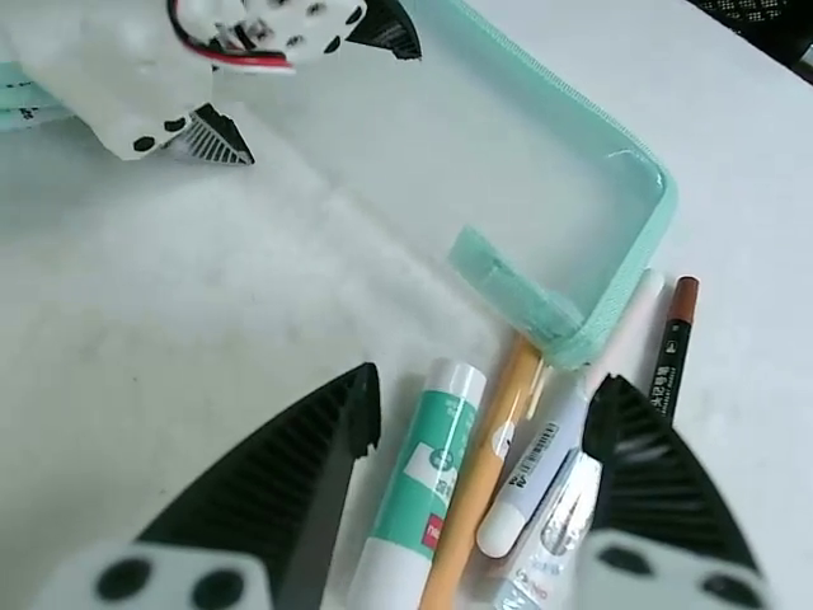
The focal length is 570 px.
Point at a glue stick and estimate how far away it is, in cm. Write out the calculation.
Position in the image: (432, 469)
Edges: (390, 481), (449, 498)
Apparent size = sqrt((449 - 390)**2 + (498 - 481)**2) = 61 px
Physical size ~ 1.9 cm
Depth = focal length * physical size / apparent size = 570 * 1.9 / 61 = 17.8 cm
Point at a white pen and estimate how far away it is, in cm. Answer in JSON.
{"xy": [534, 456], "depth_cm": 19.3}
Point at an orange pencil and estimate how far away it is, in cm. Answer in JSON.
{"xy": [498, 431], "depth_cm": 19.4}
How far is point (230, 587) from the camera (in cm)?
7.1
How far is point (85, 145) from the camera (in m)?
0.20
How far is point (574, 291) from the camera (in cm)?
23.9
